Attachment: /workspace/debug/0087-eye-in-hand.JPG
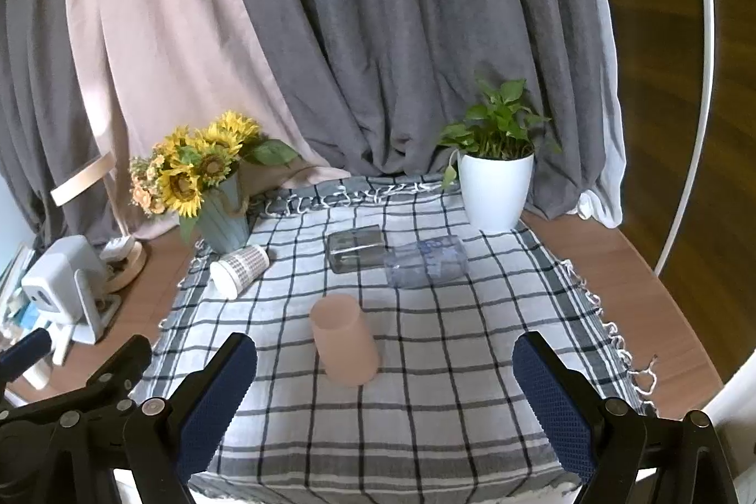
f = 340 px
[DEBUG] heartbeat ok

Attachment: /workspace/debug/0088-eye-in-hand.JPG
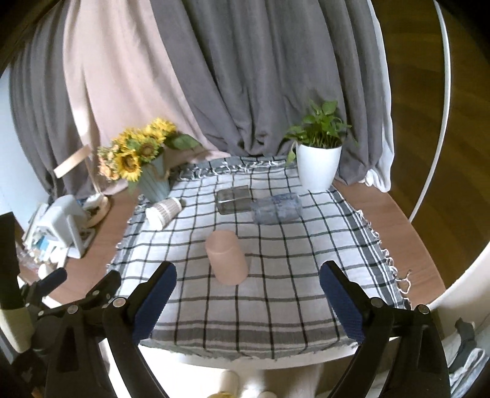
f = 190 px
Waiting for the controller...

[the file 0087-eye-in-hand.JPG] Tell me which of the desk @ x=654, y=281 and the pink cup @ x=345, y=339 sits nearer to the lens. The pink cup sits closer.
